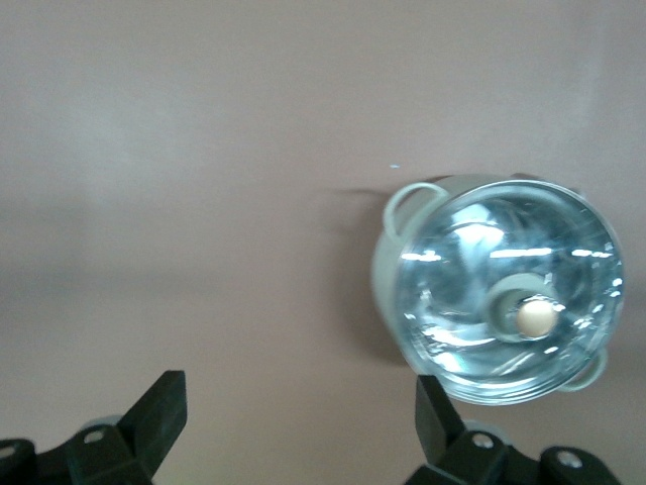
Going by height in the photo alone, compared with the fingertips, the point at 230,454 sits lower.
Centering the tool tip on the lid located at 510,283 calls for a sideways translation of 0.180 metres right.
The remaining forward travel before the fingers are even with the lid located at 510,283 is 0.197 metres.
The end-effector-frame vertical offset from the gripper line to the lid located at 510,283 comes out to 0.011 metres up.
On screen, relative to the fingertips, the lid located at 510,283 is higher.
